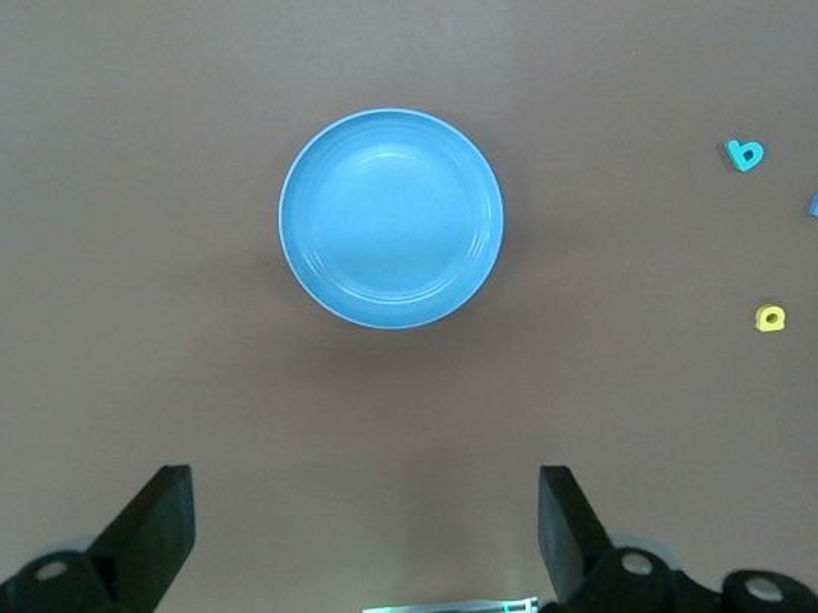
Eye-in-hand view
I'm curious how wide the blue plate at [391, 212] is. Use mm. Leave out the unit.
196

